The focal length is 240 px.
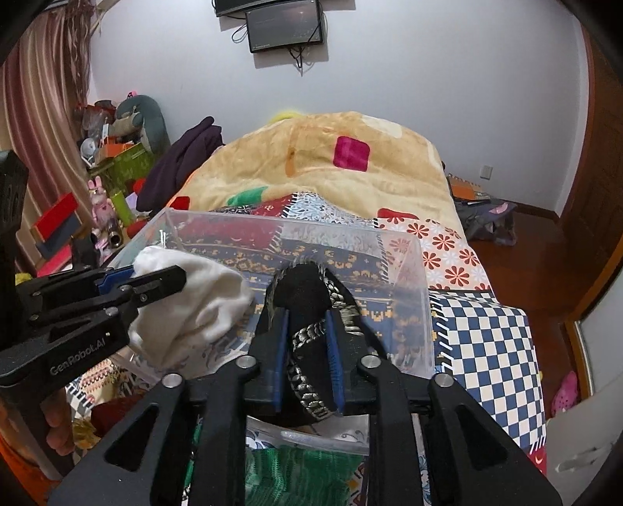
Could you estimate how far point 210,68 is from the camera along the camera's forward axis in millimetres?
1041

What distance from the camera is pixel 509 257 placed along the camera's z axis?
967 millimetres

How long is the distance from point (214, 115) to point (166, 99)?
42.0cm

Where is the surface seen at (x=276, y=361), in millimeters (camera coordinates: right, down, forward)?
(-10, 36, 79)

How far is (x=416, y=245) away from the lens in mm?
173

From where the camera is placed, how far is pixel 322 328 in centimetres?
11.1

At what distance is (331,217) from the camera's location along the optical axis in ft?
1.219

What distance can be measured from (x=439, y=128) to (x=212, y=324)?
4.903 feet

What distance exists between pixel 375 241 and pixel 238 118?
4.803 feet

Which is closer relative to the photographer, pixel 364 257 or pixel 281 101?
pixel 364 257

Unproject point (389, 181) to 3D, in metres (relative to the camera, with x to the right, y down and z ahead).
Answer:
(0.192, -0.171, 0.500)

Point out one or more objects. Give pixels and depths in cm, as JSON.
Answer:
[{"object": "white bag", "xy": [202, 307], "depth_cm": 16.6}, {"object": "bin", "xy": [409, 272], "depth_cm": 17.7}]

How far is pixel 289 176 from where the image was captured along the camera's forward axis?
0.547m

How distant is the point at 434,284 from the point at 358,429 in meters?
0.231

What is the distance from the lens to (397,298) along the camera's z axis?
0.667 feet

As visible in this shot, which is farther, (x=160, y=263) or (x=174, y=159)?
(x=174, y=159)

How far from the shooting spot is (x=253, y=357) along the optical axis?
76 mm

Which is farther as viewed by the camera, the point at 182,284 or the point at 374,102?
the point at 374,102
